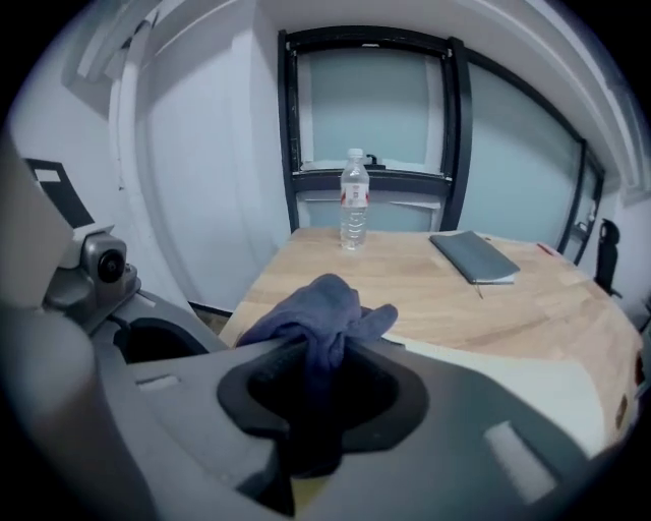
(1) Which of the spot at (272,190) or the crumpled dark blue cloth at pixel (317,307) is the shorter distance from the camera?
(A) the crumpled dark blue cloth at pixel (317,307)
(B) the spot at (272,190)
Solution: A
(2) How much distance separates the camera from the spot at (365,124)?
(A) 218 mm
(B) 631 mm
(C) 371 mm
Solution: B
(3) Depth of the spot at (267,297) from the viewer?
(A) 360 mm
(B) 747 mm
(C) 519 mm
(D) 250 mm
Solution: D
(4) How far does the spot at (267,297) sit from the spot at (381,151)?
(A) 879 mm
(B) 565 mm
Solution: A
(5) In this photo, does the spot at (381,151) lie less than 400 mm from the point the shot was taken from?
(A) No
(B) Yes
Solution: A
